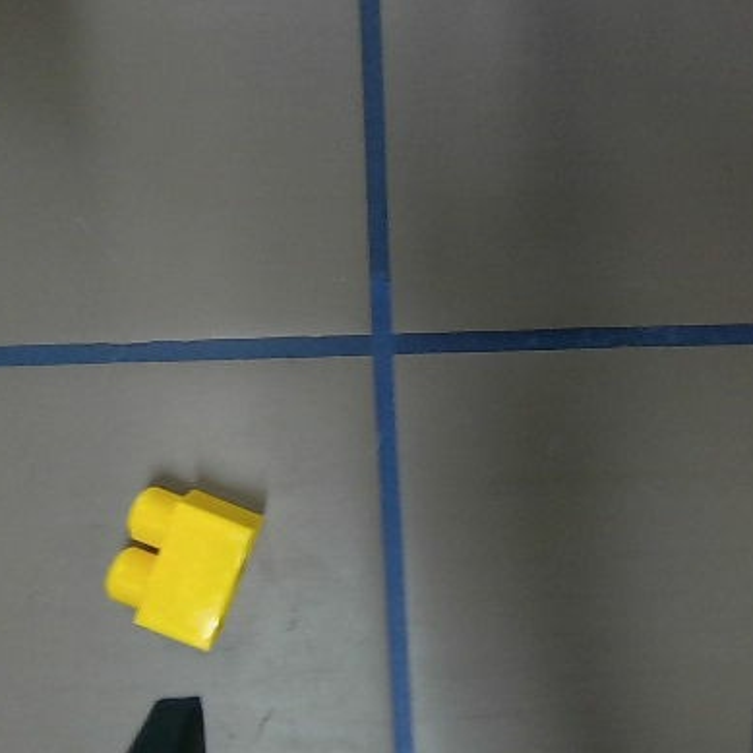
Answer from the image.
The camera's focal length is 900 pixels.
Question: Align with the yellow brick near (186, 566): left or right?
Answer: Left

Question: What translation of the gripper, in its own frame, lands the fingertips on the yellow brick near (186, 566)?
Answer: Left 12.0 cm, down 5.3 cm, forward 24.8 cm

